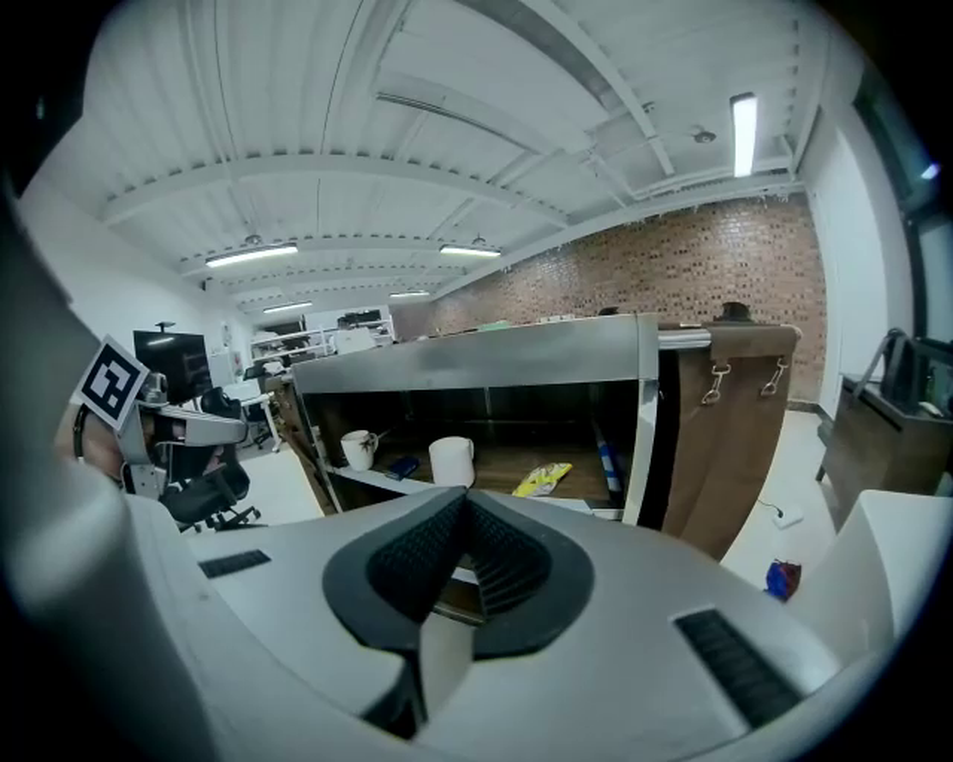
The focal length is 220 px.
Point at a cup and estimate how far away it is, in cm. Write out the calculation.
Pixel: (451, 453)
Endpoints: (431, 462), (471, 460)
Apparent size = sqrt((471 - 431)^2 + (462 - 460)^2) = 40 px
True size ≈ 8.0 cm
Distance from the camera = focal length * true size / apparent size = 220 * 8.0 / 40 = 44.0 cm
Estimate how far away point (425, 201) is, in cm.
236.5
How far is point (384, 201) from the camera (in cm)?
219.3
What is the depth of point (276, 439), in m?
2.481
